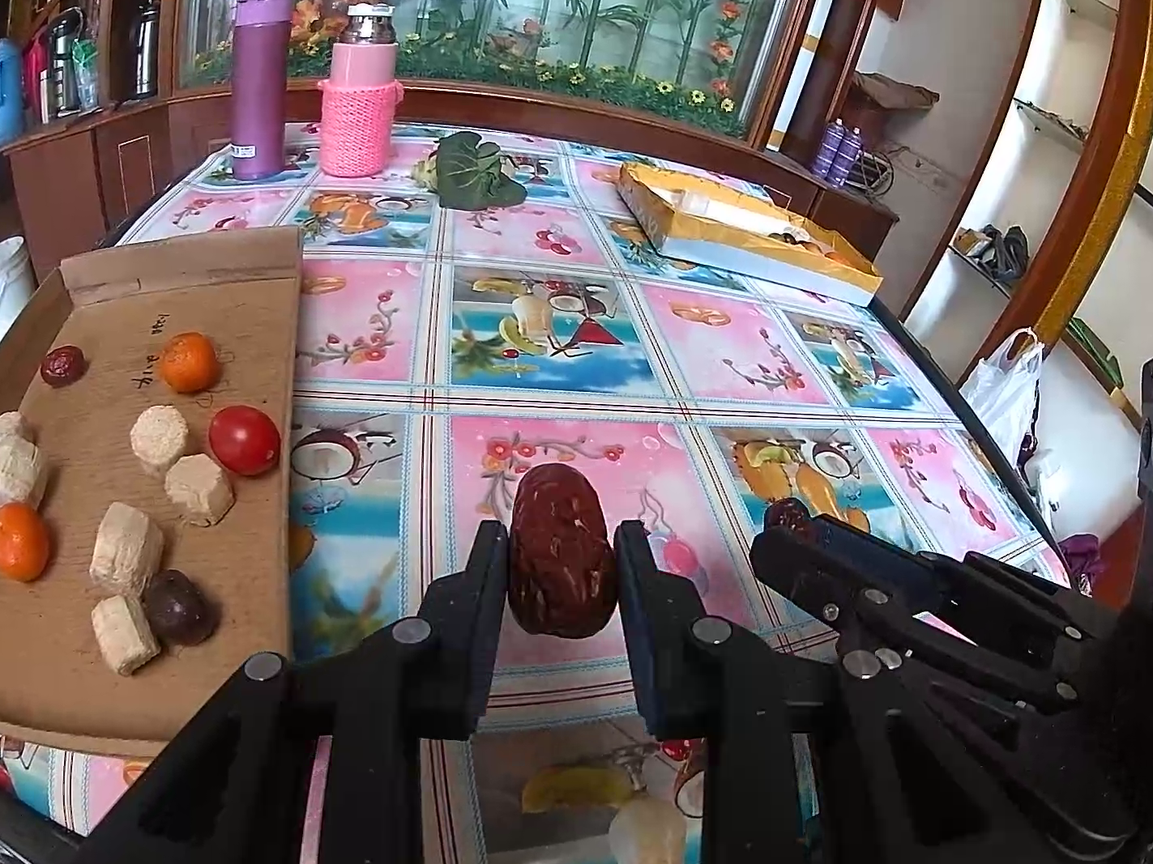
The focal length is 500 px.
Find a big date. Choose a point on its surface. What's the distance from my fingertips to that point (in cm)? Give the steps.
Where the fingertips would meet: pixel (560, 534), depth ≈ 13.1 cm
Big date: pixel (561, 551), depth ≈ 10.4 cm
Forward = object depth − fingertip depth = 10.4 − 13.1 = -2.7 cm
Right of the fingertips ≈ 0.0 cm
Down from the fingertips ≈ -0.3 cm
Total distance = √(forward² + right² + down²) = √((-2.7)² + 0.0² + (-0.3)²) = 2.7 cm
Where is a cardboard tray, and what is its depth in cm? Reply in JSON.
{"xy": [184, 281], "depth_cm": 26.0}
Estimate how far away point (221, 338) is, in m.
0.24
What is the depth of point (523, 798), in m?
0.12
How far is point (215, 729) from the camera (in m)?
0.05
